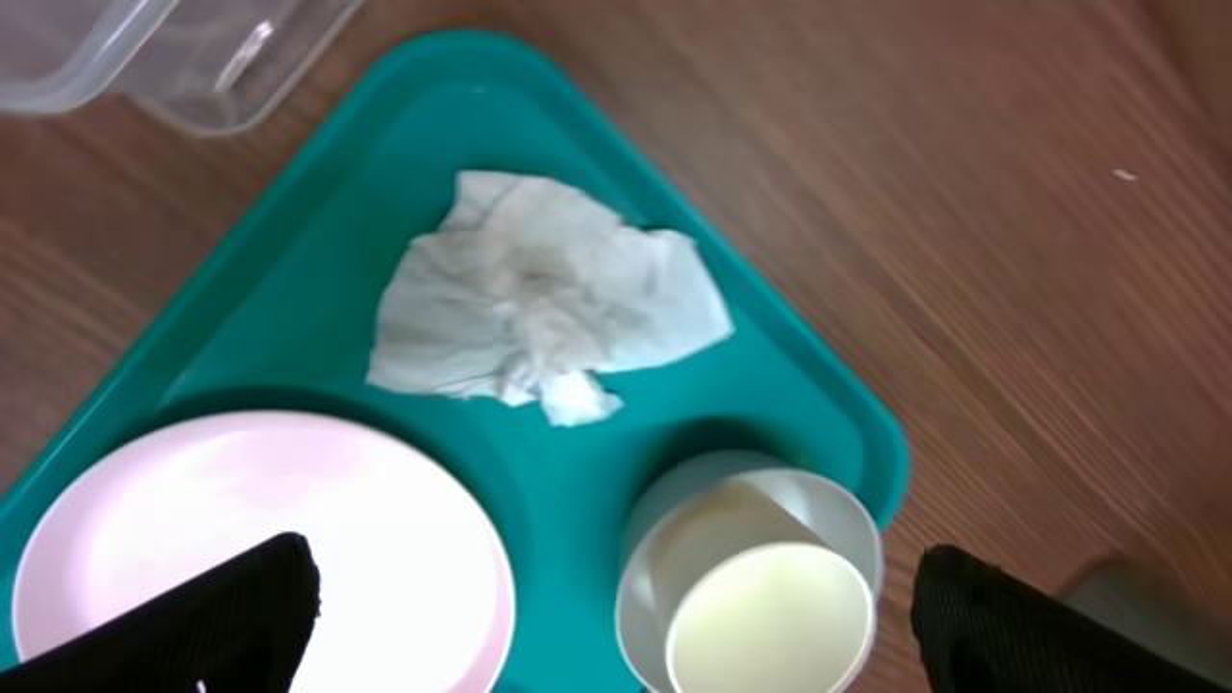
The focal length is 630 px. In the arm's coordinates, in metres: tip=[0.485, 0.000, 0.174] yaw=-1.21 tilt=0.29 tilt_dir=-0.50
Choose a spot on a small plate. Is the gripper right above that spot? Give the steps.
Small plate: pixel (228, 480)
Spot straight below the gripper: (524, 325)
Error right in the image ≈ -0.119 m
Error up in the image ≈ -0.060 m
Image right, in the arm's axes = (cos(yaw), sin(yaw)) = (cos(-1.21), sin(-1.21)) = (0.353, -0.936)
Image up, in the arm's axes = (-sin(yaw), cos(yaw)) = (0.936, 0.353)
Move = error right × image right + error up × image up = -0.119 × (0.353, -0.936) + (-0.060) × (0.936, 0.353) = (-0.098, 0.090) m
Goal = tip + move = (0.485, 0.000) + (-0.098, 0.090) = (0.387, 0.090) m
Length of the move = √((-0.098)² + 0.090²) = 0.133 m
Lined up (within 0.02 m)? 0.133 ≥ 0.02, so no
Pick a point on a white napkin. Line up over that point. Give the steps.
White napkin: pixel (541, 297)
Spot straight below the gripper: (524, 325)
Error right in the image ≈ 0.007 m
Error up in the image ≈ 0.011 m
Image right, in the arm's axes = (cos(yaw), sin(yaw)) = (cos(-1.21), sin(-1.21)) = (0.353, -0.936)
Image up, in the arm's axes = (-sin(yaw), cos(yaw)) = (0.936, 0.353)
Move = error right × image right + error up × image up = 0.007 × (0.353, -0.936) + 0.011 × (0.936, 0.353) = (0.013, -0.003) m
Goal = tip + move = (0.485, 0.000) + (0.013, -0.003) = (0.498, -0.003) m
Length of the move = √(0.013² + (-0.003)²) = 0.013 m
Already lined up (within 0.02 m)? 0.013 < 0.02, so yes
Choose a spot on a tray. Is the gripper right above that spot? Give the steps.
Tray: pixel (459, 104)
Spot straight below the gripper: (524, 325)
Error right in the image ≈ -0.022 m
Error up in the image ≈ 0.084 m
Image right, in the arm's axes = (cos(yaw), sin(yaw)) = (cos(-1.21), sin(-1.21)) = (0.353, -0.936)
Image up, in the arm's axes = (-sin(yaw), cos(yaw)) = (0.936, 0.353)
Move = error right × image right + error up × image up = -0.022 × (0.353, -0.936) + 0.084 × (0.936, 0.353) = (0.071, 0.050) m
Goal = tip + move = (0.485, 0.000) + (0.071, 0.050) = (0.556, 0.050) m
Length of the move = √(0.071² + 0.050²) = 0.087 m
Lined up (within 0.02 m)? 0.087 ≥ 0.02, so no
